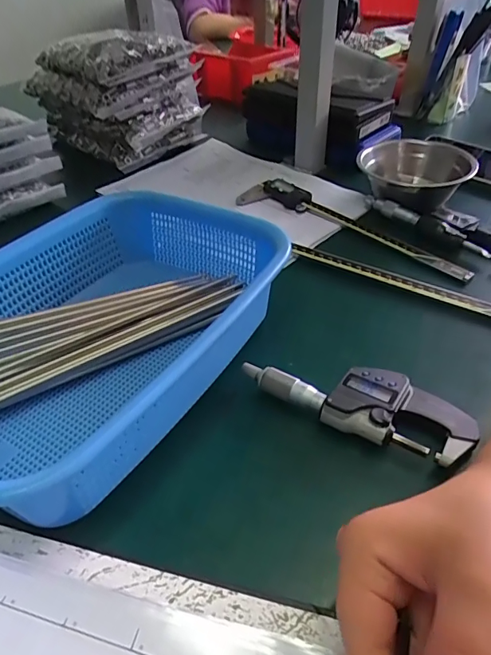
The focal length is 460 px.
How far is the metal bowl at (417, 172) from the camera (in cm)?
55.5
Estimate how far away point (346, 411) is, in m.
0.305
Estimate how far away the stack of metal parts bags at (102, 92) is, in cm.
67.1
